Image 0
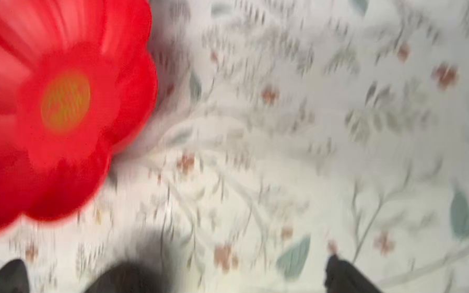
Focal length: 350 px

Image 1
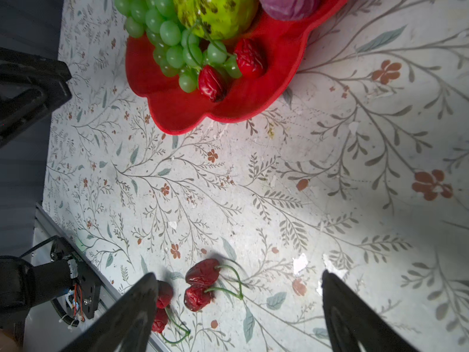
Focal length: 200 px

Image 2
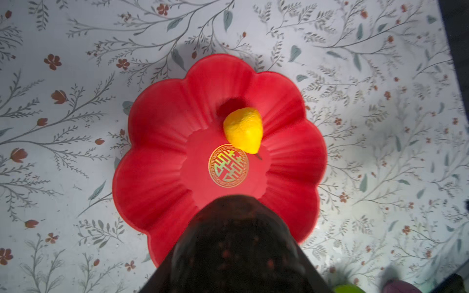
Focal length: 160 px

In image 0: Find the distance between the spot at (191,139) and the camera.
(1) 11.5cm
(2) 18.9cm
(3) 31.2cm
3
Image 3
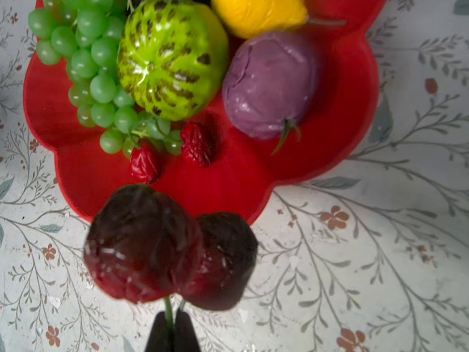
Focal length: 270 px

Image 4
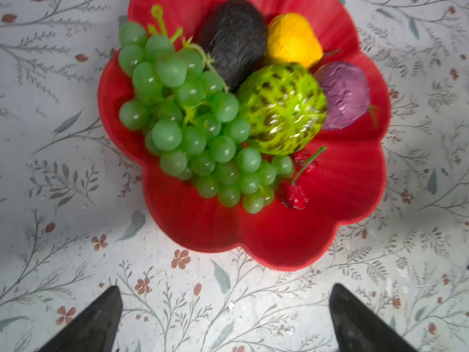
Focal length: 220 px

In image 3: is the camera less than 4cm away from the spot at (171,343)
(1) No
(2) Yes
1
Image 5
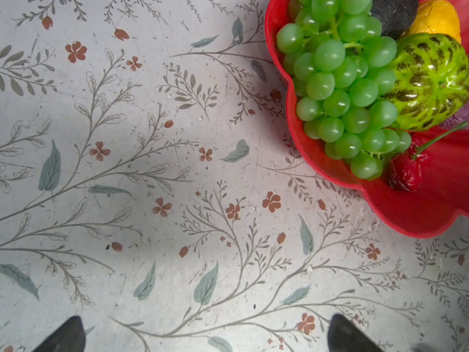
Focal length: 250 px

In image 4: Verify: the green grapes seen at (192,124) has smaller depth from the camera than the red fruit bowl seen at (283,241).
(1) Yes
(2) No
1
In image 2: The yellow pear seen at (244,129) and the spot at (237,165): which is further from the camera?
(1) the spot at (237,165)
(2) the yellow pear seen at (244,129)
1
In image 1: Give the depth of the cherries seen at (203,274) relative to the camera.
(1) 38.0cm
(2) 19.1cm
2
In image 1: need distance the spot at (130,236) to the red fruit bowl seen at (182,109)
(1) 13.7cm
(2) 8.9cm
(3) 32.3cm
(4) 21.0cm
4
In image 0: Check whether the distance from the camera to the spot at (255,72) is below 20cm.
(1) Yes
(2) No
2
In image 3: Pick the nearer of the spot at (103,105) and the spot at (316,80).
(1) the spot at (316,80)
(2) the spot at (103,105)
1
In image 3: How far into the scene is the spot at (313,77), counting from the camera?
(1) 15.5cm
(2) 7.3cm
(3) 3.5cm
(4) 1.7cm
1
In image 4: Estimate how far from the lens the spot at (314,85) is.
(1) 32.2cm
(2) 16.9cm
2
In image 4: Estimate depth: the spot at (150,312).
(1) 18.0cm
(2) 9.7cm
1
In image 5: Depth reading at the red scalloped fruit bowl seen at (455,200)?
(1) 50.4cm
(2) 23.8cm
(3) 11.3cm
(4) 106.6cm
2
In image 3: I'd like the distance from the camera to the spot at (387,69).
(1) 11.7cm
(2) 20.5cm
2
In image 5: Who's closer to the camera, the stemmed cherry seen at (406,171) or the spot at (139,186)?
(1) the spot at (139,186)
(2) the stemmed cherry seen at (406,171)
1
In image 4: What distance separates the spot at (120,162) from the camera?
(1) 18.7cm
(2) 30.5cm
1
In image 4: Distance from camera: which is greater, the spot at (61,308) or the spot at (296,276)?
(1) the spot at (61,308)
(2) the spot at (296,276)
2
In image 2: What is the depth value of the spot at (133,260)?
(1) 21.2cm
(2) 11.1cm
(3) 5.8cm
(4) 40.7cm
1
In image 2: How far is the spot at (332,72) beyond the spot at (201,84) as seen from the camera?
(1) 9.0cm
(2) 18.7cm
1
